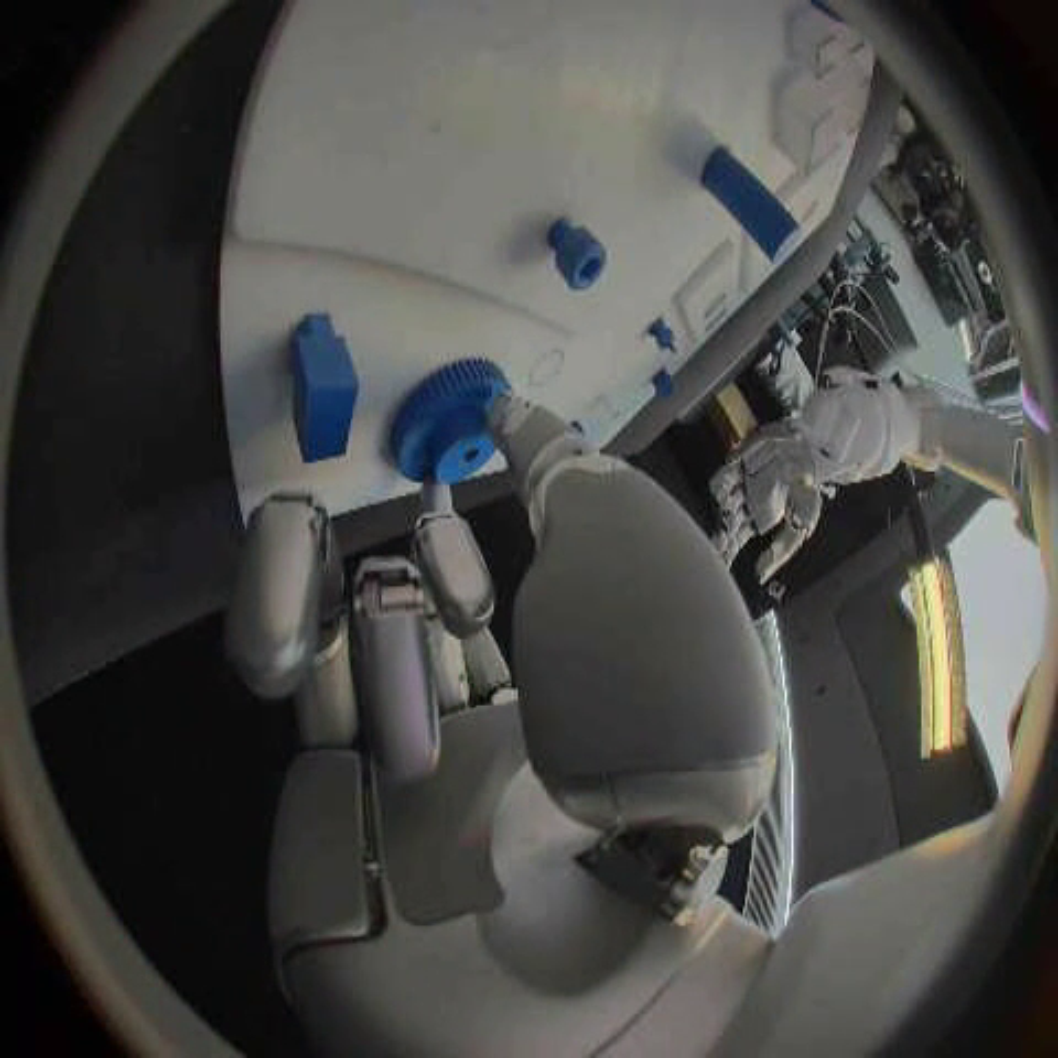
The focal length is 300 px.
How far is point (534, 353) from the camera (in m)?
0.138
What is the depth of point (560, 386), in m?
0.183
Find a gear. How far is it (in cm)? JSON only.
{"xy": [450, 422], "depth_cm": 11.7}
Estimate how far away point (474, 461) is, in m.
0.140
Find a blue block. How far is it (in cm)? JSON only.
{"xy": [327, 386], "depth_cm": 5.5}
